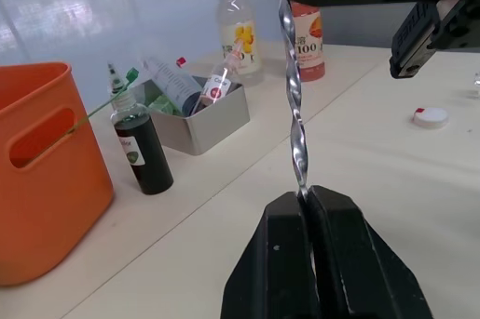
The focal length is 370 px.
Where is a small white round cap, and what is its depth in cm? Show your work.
Location: (431, 116)
Opposite edges: (412, 118), (447, 118)
Size in the image = 447 − 412 = 35 px
True size ≈ 3.9 cm
Distance = focal length × true size ÷ size in the image = 370 × 3.9 ÷ 35 = 41.2 cm
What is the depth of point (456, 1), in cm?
11.5
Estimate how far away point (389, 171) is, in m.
0.38
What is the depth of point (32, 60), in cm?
69.0
